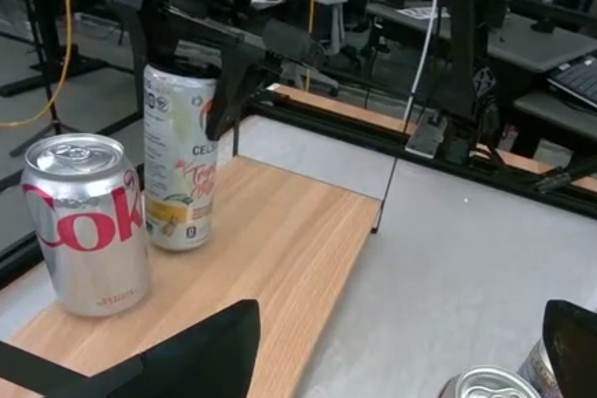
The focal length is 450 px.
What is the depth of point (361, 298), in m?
0.47
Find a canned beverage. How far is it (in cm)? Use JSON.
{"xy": [81, 188], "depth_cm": 26.7}
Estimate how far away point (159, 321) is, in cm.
33.6
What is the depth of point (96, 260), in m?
0.29
